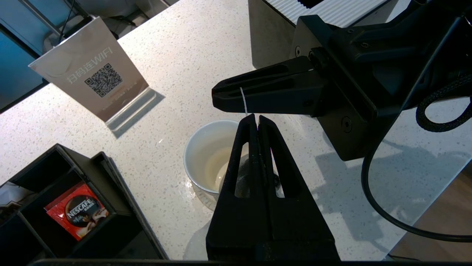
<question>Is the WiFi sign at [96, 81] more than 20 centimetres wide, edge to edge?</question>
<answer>no</answer>
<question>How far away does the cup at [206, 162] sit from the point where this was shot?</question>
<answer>32.2 centimetres</answer>
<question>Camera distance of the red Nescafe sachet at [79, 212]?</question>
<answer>31.3 centimetres</answer>
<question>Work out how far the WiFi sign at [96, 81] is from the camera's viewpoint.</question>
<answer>34.9 centimetres</answer>
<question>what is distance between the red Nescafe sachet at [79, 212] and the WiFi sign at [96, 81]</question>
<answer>18.4 centimetres</answer>
